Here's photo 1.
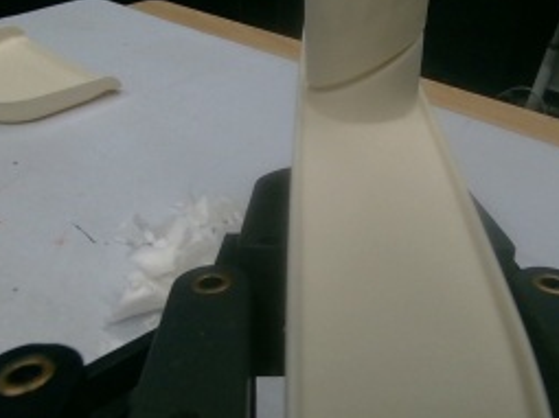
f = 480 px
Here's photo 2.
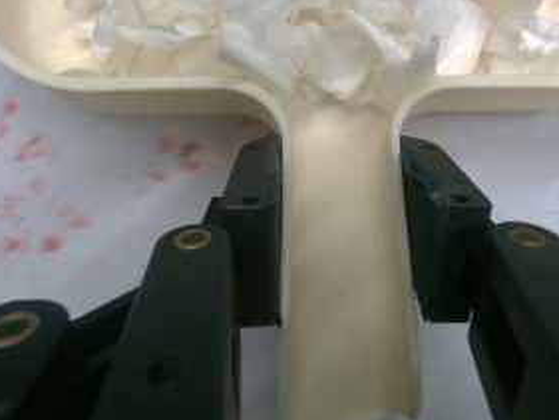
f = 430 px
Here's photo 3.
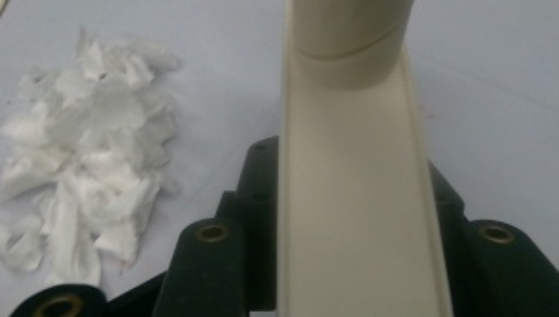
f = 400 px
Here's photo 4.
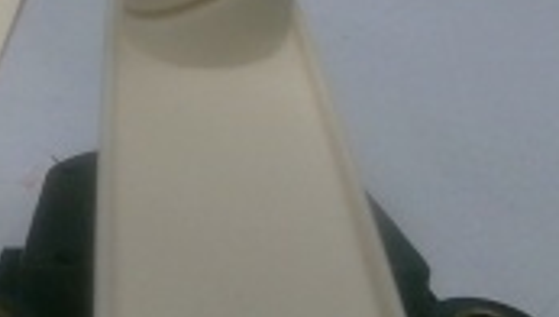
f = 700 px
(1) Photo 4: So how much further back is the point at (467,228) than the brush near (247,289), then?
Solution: Compared with the brush near (247,289), the point at (467,228) is farther from the lens by 0.160 m.
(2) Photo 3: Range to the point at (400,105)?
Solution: From where the picture was taken, the point at (400,105) is about 0.095 m away.
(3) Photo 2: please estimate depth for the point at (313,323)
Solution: Looking through the camera, the point at (313,323) is about 0.093 m away.
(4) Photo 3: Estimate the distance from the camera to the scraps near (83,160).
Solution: As far as I can tell, the scraps near (83,160) are 0.163 m from the camera.
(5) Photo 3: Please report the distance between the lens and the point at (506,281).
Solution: The estimated depth of the point at (506,281) from the camera is 0.059 m.
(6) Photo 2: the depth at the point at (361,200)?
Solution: As far as I can tell, the point at (361,200) is 0.098 m from the camera.
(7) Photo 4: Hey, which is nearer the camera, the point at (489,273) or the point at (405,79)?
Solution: Of the point at (489,273) and the point at (405,79), nearest the camera position is the point at (489,273).
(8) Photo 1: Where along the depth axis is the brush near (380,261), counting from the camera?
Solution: From where the picture was taken, the brush near (380,261) is about 0.076 m away.
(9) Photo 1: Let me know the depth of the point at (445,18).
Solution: The point at (445,18) sits 1.677 m from the camera.
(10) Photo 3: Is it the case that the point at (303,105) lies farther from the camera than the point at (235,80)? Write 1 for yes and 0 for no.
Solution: 0
